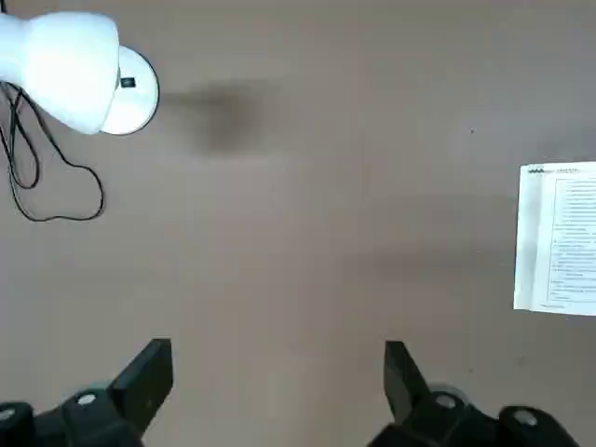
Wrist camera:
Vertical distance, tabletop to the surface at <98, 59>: 28 centimeters
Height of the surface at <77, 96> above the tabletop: 28 centimeters
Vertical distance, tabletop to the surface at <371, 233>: 0 centimeters
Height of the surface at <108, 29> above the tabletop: 27 centimeters
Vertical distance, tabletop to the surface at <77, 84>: 29 centimeters
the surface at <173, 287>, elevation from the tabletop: 0 centimeters
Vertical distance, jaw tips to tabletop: 46 centimeters
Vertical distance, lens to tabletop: 60 centimeters
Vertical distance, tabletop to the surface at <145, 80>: 2 centimeters
